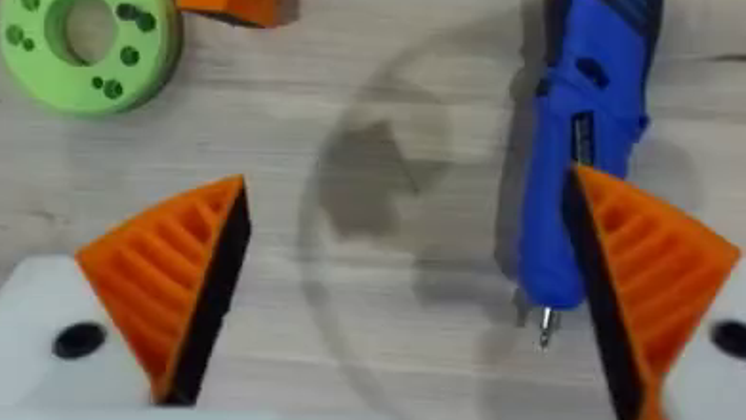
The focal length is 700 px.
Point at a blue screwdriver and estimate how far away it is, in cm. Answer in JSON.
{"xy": [605, 12], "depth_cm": 31.8}
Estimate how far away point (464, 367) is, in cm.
37.7
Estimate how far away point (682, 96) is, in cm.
35.6
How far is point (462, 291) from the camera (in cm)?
37.3
